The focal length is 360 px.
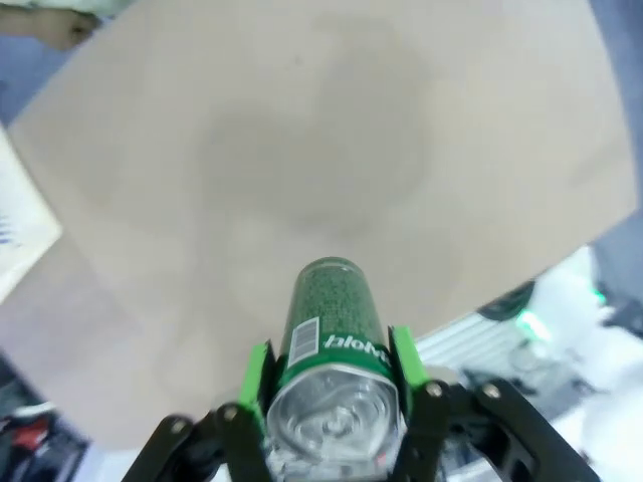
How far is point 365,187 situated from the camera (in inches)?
16.65

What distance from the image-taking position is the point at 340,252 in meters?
0.451

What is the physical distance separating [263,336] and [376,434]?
0.390 meters

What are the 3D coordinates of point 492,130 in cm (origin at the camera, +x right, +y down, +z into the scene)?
(22.7, -15.2, 41.1)

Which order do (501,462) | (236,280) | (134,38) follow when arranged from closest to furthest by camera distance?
(501,462)
(134,38)
(236,280)

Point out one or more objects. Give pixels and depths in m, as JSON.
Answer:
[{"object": "green can", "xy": [334, 330], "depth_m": 0.130}]

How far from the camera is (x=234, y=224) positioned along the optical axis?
41.8 centimetres

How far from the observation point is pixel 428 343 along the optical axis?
26.94 inches

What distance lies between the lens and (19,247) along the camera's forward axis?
373 millimetres

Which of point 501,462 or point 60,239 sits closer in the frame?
point 501,462

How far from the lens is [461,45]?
365mm

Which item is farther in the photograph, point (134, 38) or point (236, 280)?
point (236, 280)

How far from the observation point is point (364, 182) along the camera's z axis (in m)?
0.420

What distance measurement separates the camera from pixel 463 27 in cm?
35.5

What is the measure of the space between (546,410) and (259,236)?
0.814 metres

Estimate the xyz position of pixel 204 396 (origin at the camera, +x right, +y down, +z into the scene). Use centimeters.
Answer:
(-16.8, 22.5, 51.0)

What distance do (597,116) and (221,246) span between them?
543 millimetres

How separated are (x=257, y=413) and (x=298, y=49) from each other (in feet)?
1.188
